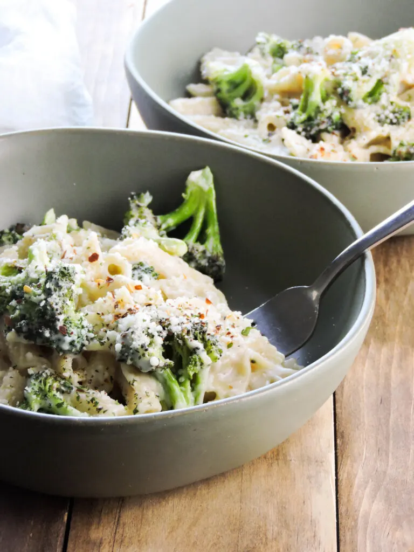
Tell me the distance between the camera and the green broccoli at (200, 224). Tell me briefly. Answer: 443 mm.
